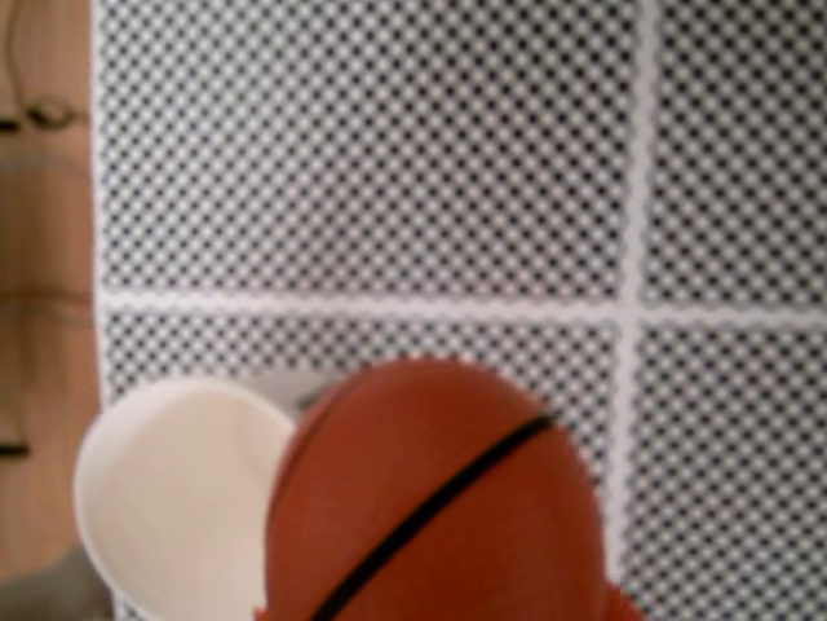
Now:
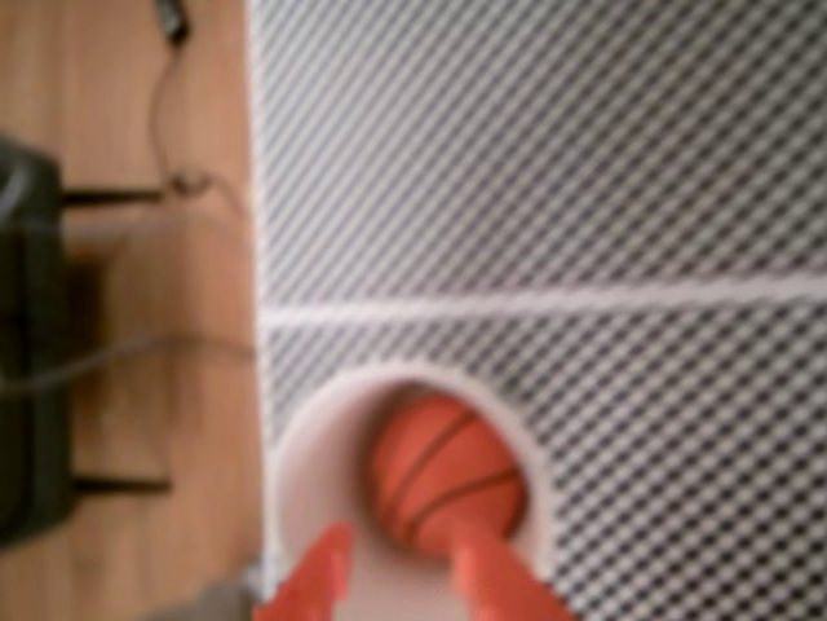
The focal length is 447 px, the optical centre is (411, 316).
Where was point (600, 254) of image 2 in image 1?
[428, 269]
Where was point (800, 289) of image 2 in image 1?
[578, 313]
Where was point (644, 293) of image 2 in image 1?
[462, 306]
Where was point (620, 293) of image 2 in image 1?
[444, 305]
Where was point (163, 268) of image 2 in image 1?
[17, 210]
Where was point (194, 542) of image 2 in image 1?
[54, 510]
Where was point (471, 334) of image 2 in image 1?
[314, 330]
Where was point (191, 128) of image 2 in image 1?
[59, 53]
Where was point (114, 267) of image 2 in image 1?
out of view
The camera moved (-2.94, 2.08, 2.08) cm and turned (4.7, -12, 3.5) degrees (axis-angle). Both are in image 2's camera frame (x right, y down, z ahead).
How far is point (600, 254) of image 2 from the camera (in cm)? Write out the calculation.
In image 1: (428, 269)
Lens distortion: small
Without the rotation = (428, 269) rotated by (-4.7, 12, -3.5) degrees = (522, 301)
Shift in x = 522 − 600 = -78 px
Pixels from centre = 522 − 411 = 111 px
Depth = (focal length × move right − pixels from centre × move ahead) ÷ shift = (447 × (-2.94) − 111 × 2.08) ÷ (-78) = (-1314.18 − 230.88) ÷ (-78) = -1545.06 ÷ (-78) = 19.8 cm
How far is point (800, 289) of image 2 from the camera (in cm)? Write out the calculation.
In image 1: (578, 313)
Lens distortion: small
Without the rotation = (578, 313) rotated by (-4.7, 12, -3.5) degrees = (697, 337)
Shift in x = 697 − 800 = -103 px
Pixels from centre = 697 − 411 = 286 px
Depth = (focal length × move right − pixels from centre × move ahead) ÷ shift = (447 × (-2.94) − 286 × 2.08) ÷ (-103) = (-1314.18 − 594.88) ÷ (-103) = -1909.06 ÷ (-103) = 18.5 cm
